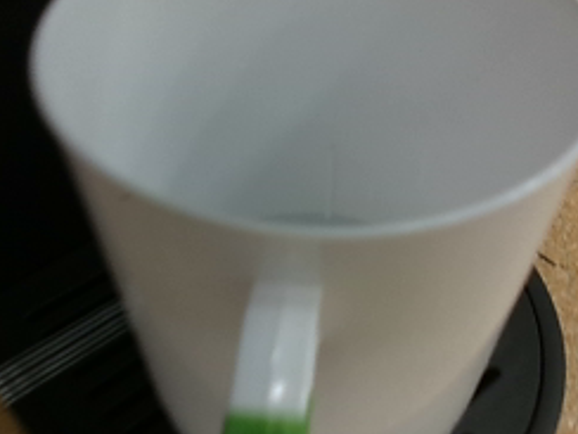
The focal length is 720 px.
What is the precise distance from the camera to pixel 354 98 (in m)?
0.143

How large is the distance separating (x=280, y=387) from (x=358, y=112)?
0.085m

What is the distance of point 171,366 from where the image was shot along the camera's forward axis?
0.111 meters

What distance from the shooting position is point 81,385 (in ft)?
0.502

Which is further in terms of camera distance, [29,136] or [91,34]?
[29,136]

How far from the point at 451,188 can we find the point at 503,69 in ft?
0.095

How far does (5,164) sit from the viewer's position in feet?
0.485

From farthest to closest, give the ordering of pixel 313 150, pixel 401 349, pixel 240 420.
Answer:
pixel 313 150, pixel 401 349, pixel 240 420

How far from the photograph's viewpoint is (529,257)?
97 millimetres

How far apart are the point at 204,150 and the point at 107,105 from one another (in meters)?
0.032

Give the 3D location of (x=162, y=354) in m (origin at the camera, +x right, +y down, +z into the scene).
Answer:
(-0.019, 0.021, 0.110)

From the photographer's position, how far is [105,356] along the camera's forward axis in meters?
0.157

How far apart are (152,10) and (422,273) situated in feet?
0.213

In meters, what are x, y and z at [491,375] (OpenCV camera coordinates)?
(0.043, 0.034, 0.153)

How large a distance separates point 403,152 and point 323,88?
0.067 ft

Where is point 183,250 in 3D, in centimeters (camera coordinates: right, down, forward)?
(-1.2, 0.4, 8.0)

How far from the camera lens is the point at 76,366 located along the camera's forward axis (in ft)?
0.511

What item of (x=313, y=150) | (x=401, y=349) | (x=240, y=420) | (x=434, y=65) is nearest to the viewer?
(x=240, y=420)

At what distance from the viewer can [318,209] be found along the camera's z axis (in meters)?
0.166

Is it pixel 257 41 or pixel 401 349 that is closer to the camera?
pixel 401 349

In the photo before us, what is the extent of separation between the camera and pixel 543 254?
0.214m

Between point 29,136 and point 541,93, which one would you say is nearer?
point 541,93
